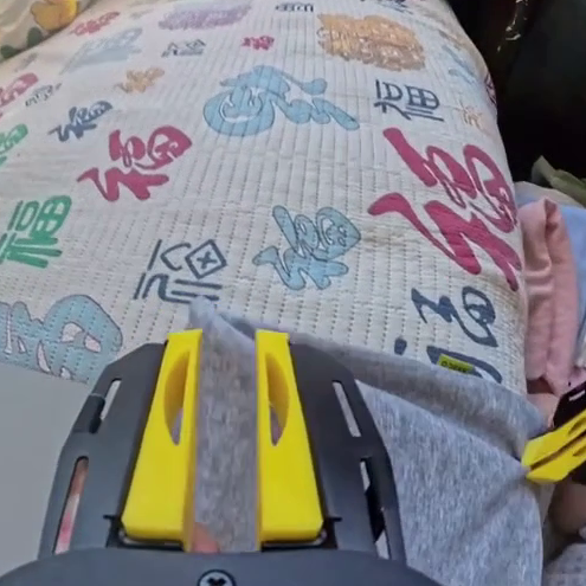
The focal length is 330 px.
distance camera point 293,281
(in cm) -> 31.4 centimeters from the camera.
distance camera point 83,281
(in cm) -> 29.9 centimeters from the camera.
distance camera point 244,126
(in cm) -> 39.8 centimeters from the camera.
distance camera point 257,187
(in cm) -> 35.6 centimeters from the camera.
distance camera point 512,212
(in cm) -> 39.8 centimeters from the camera.
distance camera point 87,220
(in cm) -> 33.1 centimeters from the camera.
